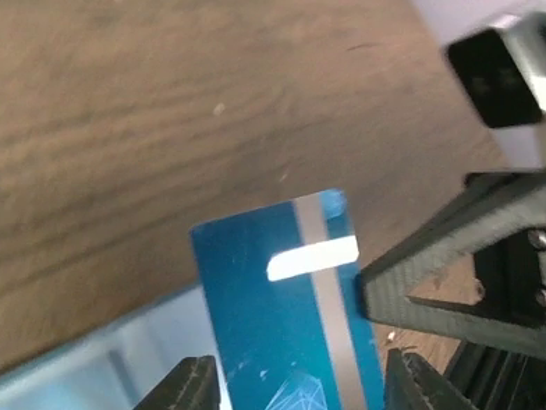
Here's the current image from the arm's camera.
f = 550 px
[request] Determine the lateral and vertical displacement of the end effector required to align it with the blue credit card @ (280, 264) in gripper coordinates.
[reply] 0.7 centimeters left / 2.7 centimeters down
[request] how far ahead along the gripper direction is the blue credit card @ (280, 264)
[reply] roughly 8.2 centimeters
